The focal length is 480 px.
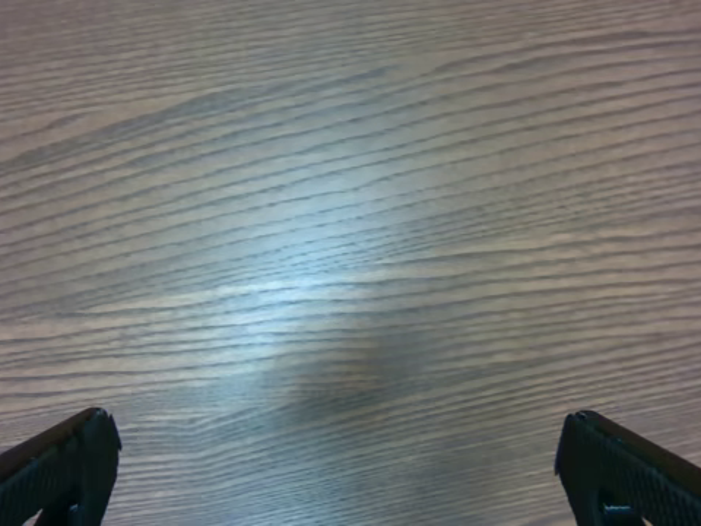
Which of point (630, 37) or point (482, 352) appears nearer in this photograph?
point (482, 352)

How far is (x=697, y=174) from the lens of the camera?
300mm

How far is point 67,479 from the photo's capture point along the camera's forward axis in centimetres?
7.7

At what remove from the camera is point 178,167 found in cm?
28.5

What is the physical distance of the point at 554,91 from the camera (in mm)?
300

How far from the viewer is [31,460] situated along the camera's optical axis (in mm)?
68

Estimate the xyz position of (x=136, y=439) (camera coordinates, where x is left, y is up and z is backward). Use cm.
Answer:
(12.4, -10.2, -27.0)

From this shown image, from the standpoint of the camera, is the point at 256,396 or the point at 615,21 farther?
the point at 615,21

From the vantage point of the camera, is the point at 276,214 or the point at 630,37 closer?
the point at 276,214

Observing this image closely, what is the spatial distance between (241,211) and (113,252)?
8.0 cm

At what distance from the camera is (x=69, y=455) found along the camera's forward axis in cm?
7.7

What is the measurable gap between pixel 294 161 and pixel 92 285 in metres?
0.141

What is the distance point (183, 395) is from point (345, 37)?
9.44 inches

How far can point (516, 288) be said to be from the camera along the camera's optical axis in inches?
11.34

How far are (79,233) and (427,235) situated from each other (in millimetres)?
209

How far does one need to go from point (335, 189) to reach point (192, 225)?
8.9 centimetres

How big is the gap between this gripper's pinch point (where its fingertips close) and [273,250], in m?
0.198

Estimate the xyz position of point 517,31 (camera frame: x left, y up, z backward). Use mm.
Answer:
(-106, 148, -302)

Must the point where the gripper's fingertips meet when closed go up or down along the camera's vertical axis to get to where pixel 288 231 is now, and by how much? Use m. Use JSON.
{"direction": "up", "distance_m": 0.053}

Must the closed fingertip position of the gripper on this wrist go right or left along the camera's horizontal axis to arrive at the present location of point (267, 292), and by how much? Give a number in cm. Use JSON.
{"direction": "left", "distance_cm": 4.6}

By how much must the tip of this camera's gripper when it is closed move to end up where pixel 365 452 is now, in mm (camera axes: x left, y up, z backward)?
(-12, -75, -181)

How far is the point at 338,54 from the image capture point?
295 millimetres

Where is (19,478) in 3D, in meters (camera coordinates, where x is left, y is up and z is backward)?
(0.047, -0.031, -0.066)

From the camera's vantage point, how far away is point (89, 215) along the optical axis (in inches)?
11.02

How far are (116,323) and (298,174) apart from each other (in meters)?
0.140
